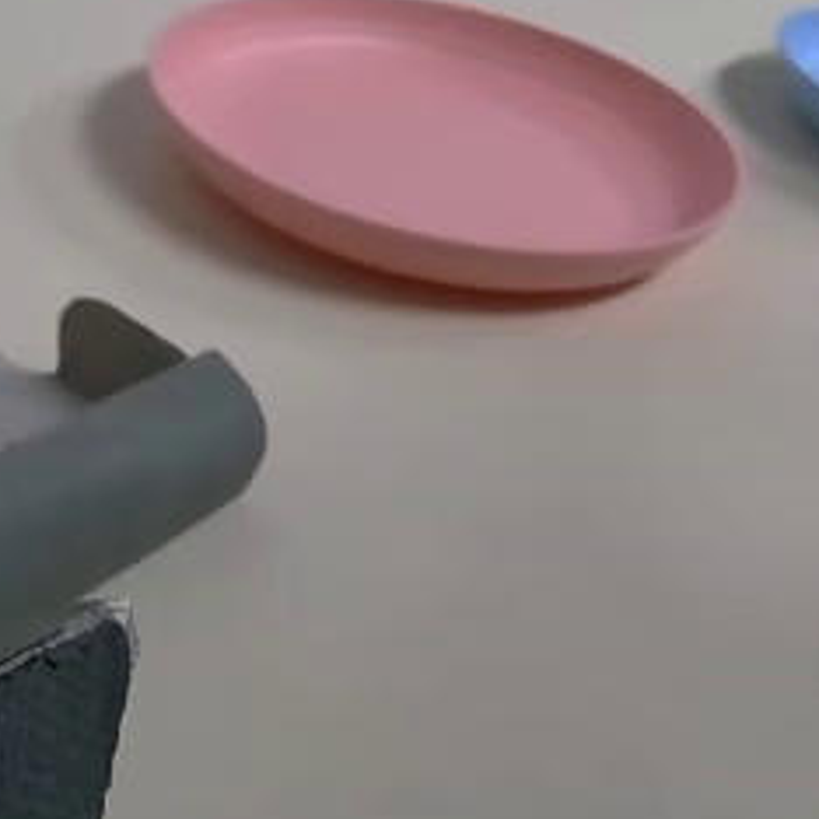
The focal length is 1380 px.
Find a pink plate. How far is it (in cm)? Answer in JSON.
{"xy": [442, 141], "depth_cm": 45.3}
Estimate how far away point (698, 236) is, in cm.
40.0
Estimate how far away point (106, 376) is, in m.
0.299
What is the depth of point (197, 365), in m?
0.277
